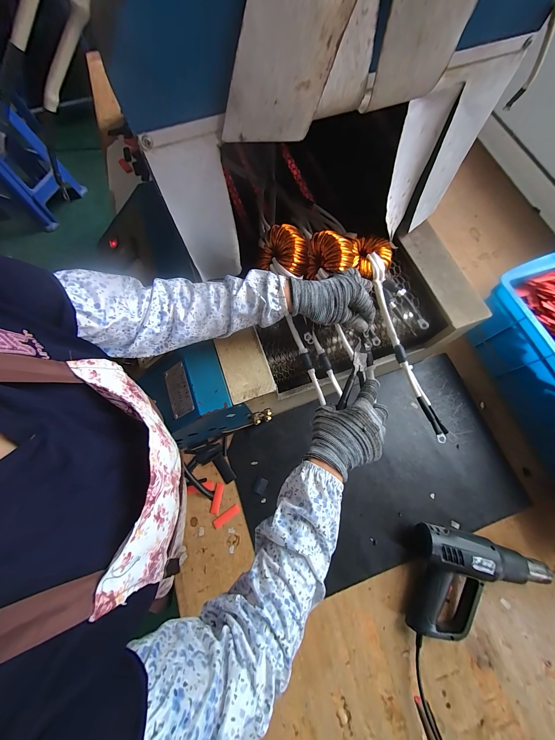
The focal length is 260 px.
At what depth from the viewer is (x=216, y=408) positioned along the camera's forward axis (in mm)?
390

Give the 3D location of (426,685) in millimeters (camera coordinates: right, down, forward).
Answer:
(263, 558, 464)

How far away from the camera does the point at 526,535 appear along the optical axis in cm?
53.6

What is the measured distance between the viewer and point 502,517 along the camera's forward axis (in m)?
0.551

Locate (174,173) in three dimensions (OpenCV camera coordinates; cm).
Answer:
(-11.2, -21.4, 28.5)

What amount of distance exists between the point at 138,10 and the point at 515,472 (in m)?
0.882

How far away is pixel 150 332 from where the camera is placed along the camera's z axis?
323mm

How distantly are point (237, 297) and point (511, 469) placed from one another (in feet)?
2.283

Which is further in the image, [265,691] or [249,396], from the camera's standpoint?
[249,396]

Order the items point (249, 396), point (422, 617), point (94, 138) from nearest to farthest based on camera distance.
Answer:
point (249, 396)
point (422, 617)
point (94, 138)

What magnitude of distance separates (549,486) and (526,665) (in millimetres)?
327

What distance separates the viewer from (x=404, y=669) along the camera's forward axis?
47.8 cm

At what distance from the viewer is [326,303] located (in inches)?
13.75

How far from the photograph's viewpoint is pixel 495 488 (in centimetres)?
57.1

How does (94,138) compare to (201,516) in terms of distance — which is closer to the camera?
(201,516)

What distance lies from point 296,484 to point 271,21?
1.389 feet

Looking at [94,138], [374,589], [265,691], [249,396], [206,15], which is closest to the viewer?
[206,15]

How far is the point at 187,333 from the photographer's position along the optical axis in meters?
0.342

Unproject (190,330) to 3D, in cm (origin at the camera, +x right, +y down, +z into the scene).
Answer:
(-11.3, -5.1, 34.1)

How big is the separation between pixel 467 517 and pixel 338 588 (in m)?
0.306

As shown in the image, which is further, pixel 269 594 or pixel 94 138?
pixel 94 138

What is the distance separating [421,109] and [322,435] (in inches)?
16.47

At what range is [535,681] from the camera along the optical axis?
468 millimetres
